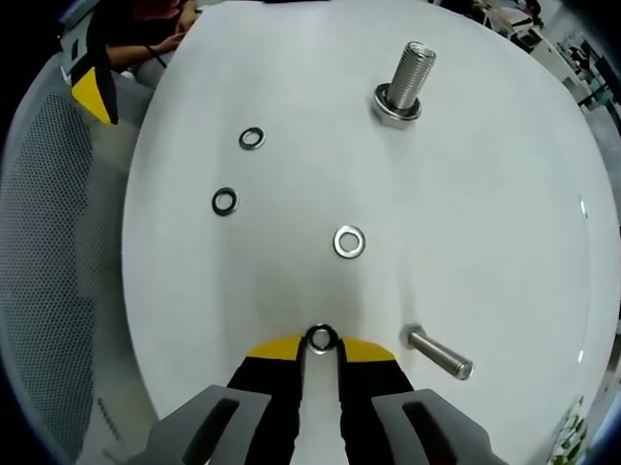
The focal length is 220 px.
What's the straight distance from the spot at pixel (234,256) over to the gripped washer @ (323,339)? Answer in centimetres.

7.3

How far into the scene is the gripped washer @ (323,339), counting from the camera? Answer in centimetres.

11.8

whats closer to the camera the spot at pixel (208,125) or the spot at pixel (431,276)

spot at pixel (431,276)

Distance of the spot at pixel (234,256) from the lens? Answer in centimetres.

12.8

camera to the spot at pixel (196,231) distance pls
Answer in centimetres.

13.2

I need to know if the spot at pixel (168,180) is closer than 30 centimeters to the camera. (Y/N)

Y.

